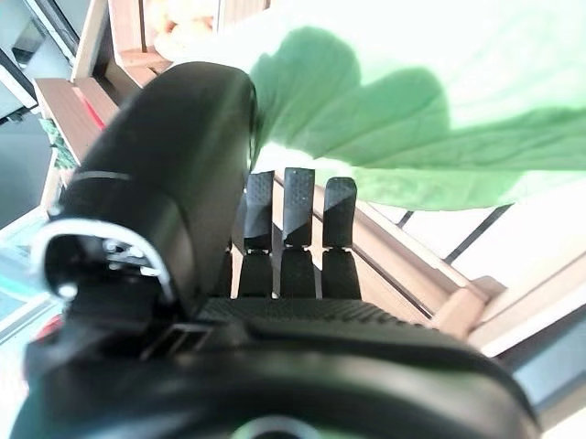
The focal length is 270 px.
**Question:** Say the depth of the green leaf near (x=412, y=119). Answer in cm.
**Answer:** That's 13.0 cm.

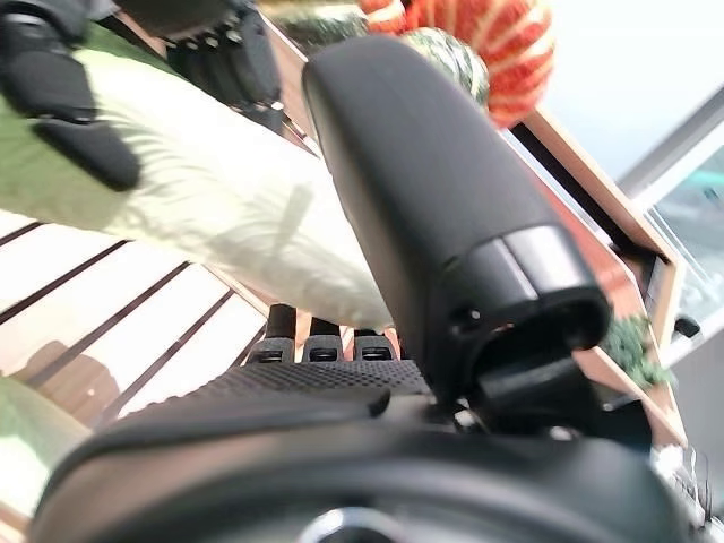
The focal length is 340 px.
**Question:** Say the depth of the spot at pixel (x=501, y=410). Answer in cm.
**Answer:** That's 5.9 cm.

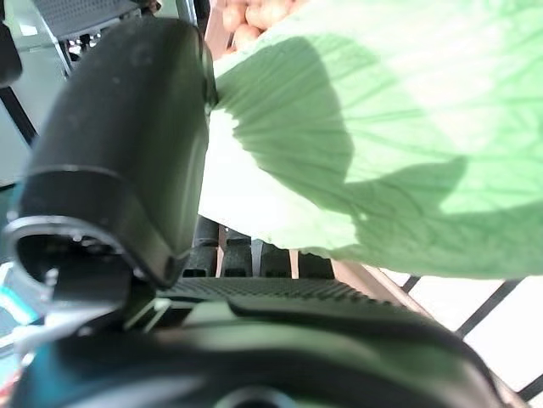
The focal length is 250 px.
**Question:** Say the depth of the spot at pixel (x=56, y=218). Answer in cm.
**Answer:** That's 4.5 cm.

